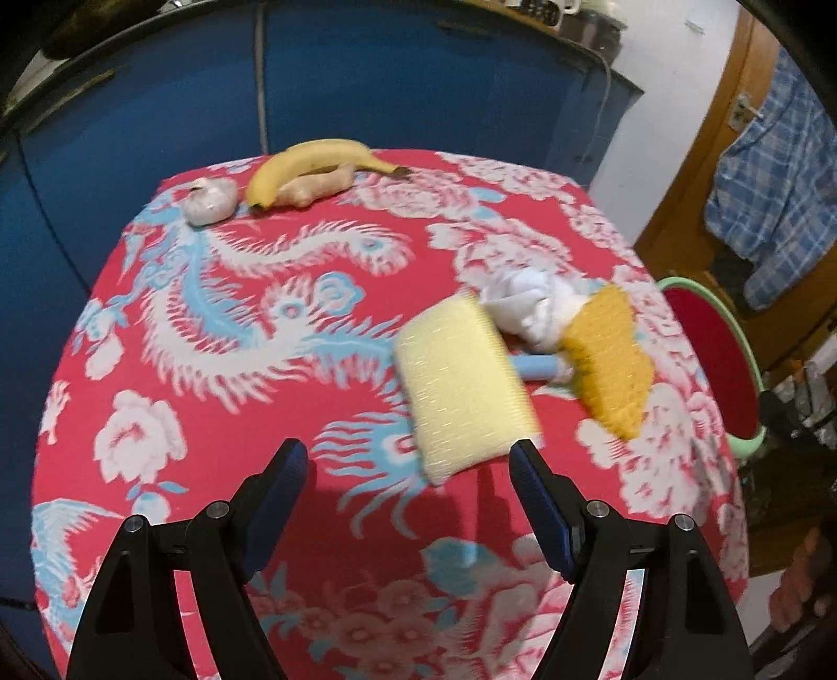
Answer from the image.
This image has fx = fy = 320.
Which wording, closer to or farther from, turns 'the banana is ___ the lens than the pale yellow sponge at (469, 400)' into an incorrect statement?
Closer to
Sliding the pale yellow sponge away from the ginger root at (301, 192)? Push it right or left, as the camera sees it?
Right
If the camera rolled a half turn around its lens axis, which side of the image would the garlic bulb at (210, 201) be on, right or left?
Right
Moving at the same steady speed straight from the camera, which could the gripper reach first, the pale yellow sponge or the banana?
The pale yellow sponge
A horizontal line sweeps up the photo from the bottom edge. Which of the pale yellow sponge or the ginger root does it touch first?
The pale yellow sponge
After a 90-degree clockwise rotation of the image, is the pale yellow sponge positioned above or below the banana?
Below
